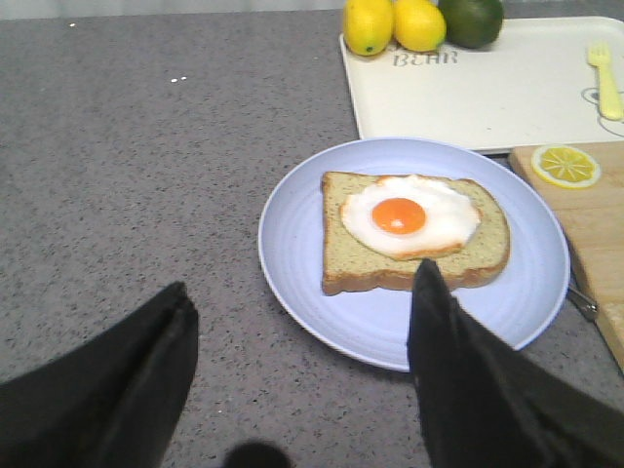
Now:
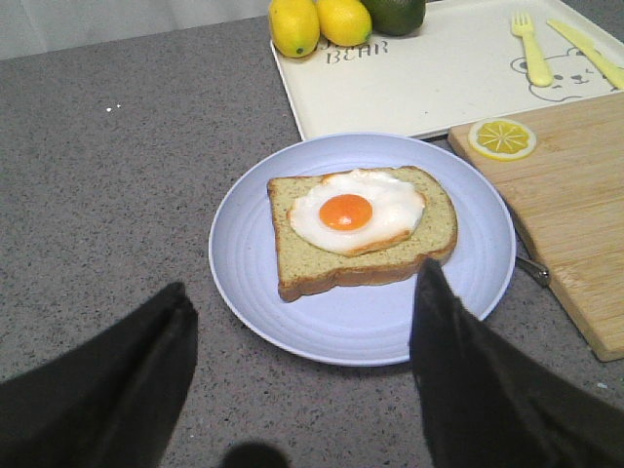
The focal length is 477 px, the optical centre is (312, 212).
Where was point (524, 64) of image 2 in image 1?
[595, 95]
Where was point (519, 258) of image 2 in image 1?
[569, 289]
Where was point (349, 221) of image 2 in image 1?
[401, 225]
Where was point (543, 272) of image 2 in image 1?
[591, 306]
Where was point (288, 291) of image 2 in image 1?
[331, 284]
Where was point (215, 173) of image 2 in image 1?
[270, 157]
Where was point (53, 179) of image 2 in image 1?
[113, 140]
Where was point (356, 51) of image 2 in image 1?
[424, 57]
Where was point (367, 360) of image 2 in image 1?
[403, 366]
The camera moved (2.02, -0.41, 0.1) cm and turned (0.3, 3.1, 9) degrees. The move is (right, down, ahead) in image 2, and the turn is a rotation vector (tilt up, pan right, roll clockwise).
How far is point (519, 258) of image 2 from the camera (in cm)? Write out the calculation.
Match in image 1: (569, 289)
Lens distortion: small
Without the rotation = (569, 289) rotated by (-0.3, -3.1, -9) degrees = (546, 251)
Parallax in x = 546 − 519 = 27 px
Pixels from centre = 546 − 312 = 234 px
Depth = (focal length × move right − pixels from centre × move ahead) ÷ parallax = (477 × 2.02 − 234 × 0.1) ÷ 27 = (963.54 − 23.4) ÷ 27 = 940.14 ÷ 27 = 34.8 cm
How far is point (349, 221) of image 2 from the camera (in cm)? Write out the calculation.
Match in image 1: (401, 225)
Lens distortion: small
Without the rotation = (401, 225) rotated by (-0.3, -3.1, -9) degrees = (376, 215)
Parallax in x = 376 − 349 = 27 px
Pixels from centre = 376 − 312 = 64 px
Depth = (focal length × move right − pixels from centre × move ahead) ÷ parallax = (477 × 2.02 − 64 × 0.1) ÷ 27 = (963.54 − 6.4) ÷ 27 = 957.14 ÷ 27 = 35.4 cm
